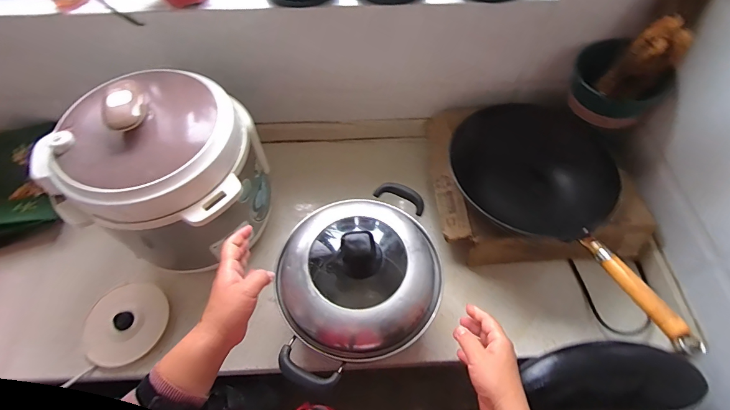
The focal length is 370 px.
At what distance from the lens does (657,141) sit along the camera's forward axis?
0.723 m

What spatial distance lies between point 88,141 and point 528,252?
79.7cm

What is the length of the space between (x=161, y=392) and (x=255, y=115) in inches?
24.90

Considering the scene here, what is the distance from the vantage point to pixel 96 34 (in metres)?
0.857

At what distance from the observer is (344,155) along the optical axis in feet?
3.031

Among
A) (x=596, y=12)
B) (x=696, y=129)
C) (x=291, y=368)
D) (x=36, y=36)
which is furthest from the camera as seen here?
(x=36, y=36)

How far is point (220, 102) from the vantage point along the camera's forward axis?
59.3 centimetres

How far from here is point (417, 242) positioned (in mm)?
591

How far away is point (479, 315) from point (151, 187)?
49.4 cm

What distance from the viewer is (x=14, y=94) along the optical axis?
972 mm

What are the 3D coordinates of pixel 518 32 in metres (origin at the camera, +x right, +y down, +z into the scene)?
(0.333, -0.375, 0.806)

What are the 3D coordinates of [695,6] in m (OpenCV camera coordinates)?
(0.549, -0.330, 0.616)

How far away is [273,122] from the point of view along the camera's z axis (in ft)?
2.882

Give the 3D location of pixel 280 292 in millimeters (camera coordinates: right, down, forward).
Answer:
(-134, 137, 584)

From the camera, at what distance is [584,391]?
23.66 inches

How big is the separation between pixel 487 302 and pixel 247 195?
1.636 feet

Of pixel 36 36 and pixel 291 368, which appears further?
pixel 36 36

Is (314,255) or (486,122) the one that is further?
(486,122)

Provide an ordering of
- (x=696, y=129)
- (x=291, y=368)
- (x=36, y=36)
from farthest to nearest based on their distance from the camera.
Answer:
1. (x=36, y=36)
2. (x=696, y=129)
3. (x=291, y=368)

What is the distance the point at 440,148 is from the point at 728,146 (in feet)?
1.549

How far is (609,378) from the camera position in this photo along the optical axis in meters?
0.590

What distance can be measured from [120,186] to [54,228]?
18.03 inches

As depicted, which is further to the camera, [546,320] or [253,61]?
[253,61]
